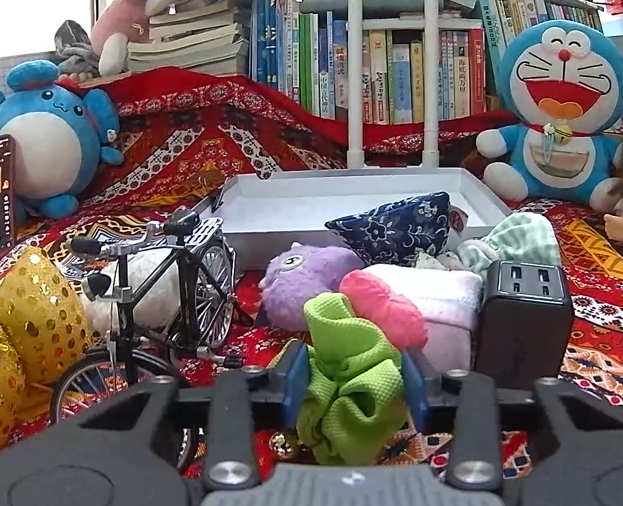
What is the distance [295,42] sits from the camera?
0.562 m

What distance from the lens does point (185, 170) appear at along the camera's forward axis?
603 mm

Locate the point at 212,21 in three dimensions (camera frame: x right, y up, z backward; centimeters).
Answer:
(-16.0, 35.2, -56.0)

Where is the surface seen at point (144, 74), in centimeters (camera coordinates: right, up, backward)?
(-25.6, 26.5, -55.4)

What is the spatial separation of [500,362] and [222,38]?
55.8 centimetres

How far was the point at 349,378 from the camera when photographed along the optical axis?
0.138 meters

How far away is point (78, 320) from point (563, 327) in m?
0.259

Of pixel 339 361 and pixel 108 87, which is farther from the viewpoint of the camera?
pixel 108 87

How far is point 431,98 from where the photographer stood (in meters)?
0.544

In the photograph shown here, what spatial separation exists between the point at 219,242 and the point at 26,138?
1.450ft

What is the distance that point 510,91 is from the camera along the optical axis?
0.449 meters

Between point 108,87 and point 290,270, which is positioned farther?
point 108,87

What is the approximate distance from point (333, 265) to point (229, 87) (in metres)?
0.389

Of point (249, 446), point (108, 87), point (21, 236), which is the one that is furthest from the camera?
point (108, 87)

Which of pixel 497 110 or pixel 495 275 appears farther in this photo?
pixel 497 110

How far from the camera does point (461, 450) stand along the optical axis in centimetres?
6.1

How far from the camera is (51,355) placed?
202mm

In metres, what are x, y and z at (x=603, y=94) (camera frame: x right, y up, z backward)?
(0.332, 0.187, -0.372)

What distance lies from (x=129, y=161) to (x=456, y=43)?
53.8cm

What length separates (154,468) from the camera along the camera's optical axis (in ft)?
0.184

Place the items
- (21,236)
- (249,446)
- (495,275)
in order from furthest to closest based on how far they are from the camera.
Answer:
1. (21,236)
2. (495,275)
3. (249,446)

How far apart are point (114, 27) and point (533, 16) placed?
677mm

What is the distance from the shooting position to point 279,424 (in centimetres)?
9.3
